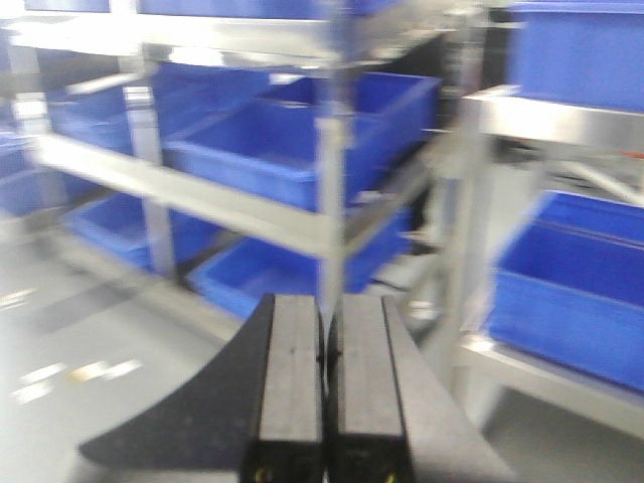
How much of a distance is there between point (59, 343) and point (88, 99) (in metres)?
0.851

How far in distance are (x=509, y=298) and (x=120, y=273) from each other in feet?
4.567

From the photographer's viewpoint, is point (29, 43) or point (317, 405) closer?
point (317, 405)

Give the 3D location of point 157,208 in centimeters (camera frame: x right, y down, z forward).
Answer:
(-48.4, -3.2, 157.2)

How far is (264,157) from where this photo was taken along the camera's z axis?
58.40 inches

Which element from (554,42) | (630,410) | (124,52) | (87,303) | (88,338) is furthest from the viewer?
(87,303)

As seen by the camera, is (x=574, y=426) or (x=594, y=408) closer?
(x=594, y=408)

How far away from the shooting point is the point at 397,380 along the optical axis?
0.083m

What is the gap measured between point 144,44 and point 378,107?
2.245 ft

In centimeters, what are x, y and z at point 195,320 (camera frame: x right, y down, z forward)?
(-36.4, 32.1, 157.2)

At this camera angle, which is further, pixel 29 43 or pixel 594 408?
pixel 29 43

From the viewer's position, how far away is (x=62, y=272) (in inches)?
81.81

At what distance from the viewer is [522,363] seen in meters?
0.907

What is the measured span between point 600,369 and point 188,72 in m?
1.337

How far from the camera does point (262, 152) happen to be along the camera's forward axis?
1501mm

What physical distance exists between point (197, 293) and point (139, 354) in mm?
258

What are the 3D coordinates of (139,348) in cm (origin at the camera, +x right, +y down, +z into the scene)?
(-55.2, 41.8, 161.0)

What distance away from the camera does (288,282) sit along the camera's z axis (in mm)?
1583

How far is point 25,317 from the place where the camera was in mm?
1774

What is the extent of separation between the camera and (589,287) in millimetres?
1033

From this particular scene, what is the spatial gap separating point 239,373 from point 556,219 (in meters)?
1.144

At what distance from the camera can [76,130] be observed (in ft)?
5.637

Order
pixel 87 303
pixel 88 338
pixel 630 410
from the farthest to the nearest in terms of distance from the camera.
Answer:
pixel 87 303
pixel 88 338
pixel 630 410
